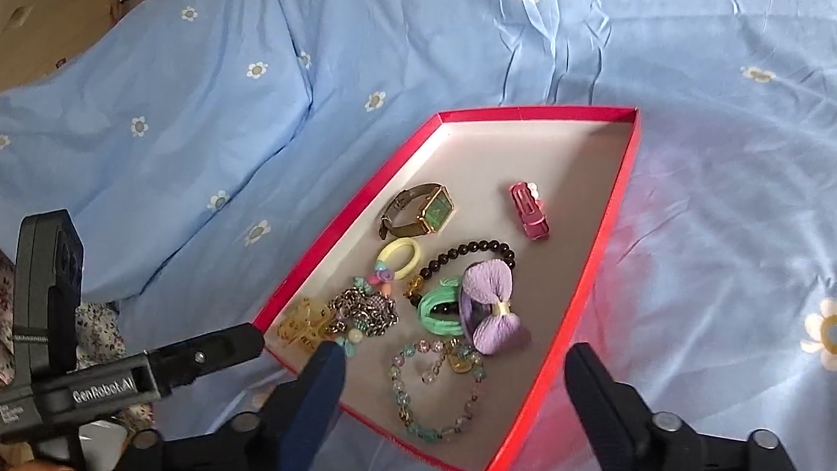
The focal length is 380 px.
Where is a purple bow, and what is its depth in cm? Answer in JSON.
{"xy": [490, 323], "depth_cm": 18.6}
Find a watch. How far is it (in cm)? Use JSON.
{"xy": [435, 215], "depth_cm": 28.8}
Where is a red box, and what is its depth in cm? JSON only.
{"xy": [574, 152], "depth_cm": 29.7}
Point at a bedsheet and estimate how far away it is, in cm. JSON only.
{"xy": [581, 22], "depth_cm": 42.1}
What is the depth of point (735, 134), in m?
0.23
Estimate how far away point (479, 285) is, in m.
0.19
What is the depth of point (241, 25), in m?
0.68
